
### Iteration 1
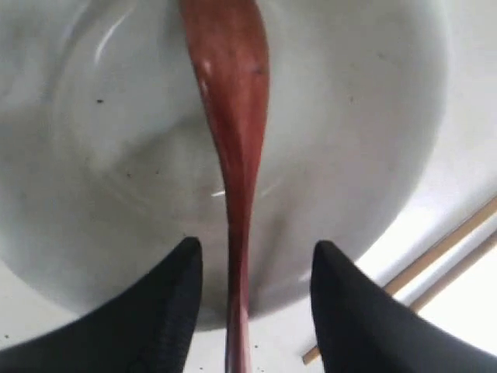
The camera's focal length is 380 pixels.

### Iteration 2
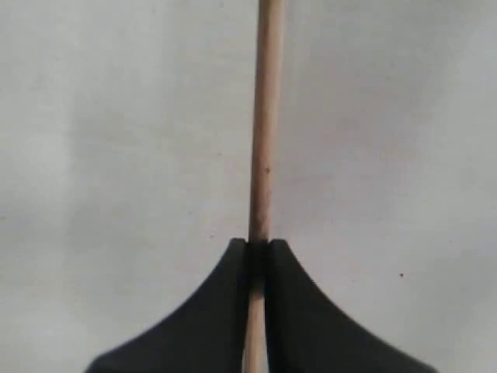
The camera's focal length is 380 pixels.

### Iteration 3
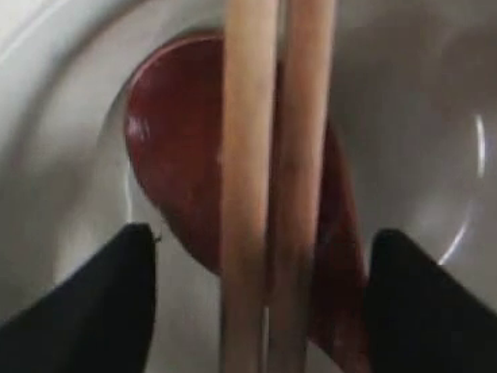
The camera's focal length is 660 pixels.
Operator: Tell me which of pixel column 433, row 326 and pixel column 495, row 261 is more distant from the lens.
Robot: Pixel column 495, row 261.
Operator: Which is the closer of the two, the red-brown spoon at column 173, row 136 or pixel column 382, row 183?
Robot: The red-brown spoon at column 173, row 136.
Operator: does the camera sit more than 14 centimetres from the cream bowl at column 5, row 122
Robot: No.
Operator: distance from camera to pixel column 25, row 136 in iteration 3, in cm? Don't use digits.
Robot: Eleven centimetres.
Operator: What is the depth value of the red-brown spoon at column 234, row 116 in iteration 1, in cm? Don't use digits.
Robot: Twelve centimetres.
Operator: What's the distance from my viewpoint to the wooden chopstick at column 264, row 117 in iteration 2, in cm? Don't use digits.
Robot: Twelve centimetres.
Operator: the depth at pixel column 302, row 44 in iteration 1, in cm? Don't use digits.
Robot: Fifteen centimetres.
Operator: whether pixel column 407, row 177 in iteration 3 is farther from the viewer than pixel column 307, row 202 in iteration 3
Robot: Yes.
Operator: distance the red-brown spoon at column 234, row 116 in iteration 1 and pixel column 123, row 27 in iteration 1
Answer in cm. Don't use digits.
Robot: Five centimetres.
